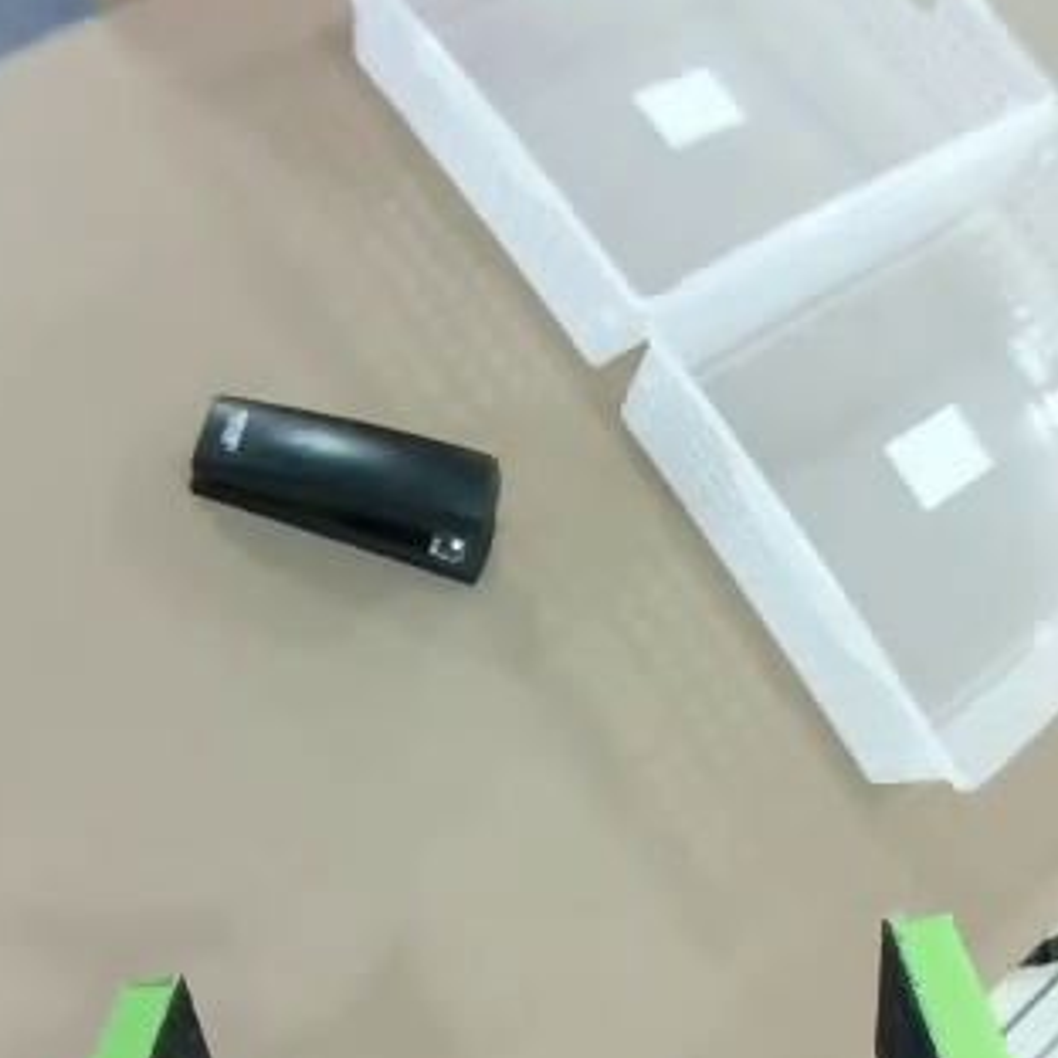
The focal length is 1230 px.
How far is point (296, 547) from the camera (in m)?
0.48
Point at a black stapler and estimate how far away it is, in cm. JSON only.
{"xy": [344, 490], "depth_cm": 44.3}
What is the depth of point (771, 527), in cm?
43.2
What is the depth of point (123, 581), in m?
0.47
